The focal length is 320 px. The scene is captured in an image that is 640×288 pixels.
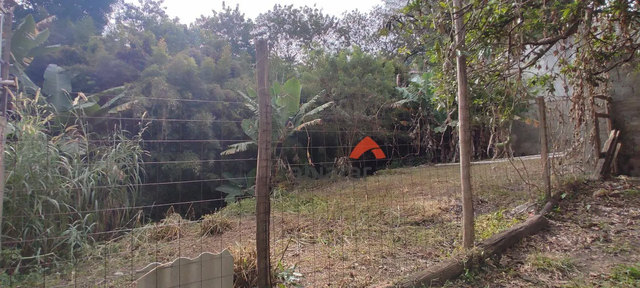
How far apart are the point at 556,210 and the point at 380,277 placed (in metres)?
3.32

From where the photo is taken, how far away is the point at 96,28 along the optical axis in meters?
10.5

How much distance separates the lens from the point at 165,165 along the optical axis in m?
7.31

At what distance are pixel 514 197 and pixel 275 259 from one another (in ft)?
14.2

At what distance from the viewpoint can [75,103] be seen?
414 centimetres

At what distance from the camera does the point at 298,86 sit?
6.52 metres

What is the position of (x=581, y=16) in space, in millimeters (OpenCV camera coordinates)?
(3099, -1509, 3832)

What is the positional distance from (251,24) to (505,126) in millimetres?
12694

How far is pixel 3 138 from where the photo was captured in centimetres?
207

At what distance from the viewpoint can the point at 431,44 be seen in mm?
4551

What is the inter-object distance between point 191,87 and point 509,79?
7104mm

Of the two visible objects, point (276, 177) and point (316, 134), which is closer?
point (276, 177)

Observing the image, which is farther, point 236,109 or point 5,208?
point 236,109

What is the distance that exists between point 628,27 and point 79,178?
309 inches

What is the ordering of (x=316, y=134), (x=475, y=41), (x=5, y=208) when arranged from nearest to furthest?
(x=5, y=208), (x=475, y=41), (x=316, y=134)

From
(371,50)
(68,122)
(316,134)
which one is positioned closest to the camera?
(68,122)

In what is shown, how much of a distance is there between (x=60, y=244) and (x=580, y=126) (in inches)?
296

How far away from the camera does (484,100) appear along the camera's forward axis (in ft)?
16.0

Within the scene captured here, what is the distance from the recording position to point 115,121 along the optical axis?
686 centimetres

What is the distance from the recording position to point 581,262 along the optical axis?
3.25 metres

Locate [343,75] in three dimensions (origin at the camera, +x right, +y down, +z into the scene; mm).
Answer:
(732, -2126, 9984)

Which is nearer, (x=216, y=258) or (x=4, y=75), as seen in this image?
(x=216, y=258)

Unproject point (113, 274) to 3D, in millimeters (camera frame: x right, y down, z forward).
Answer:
(-1812, 1142, 2842)
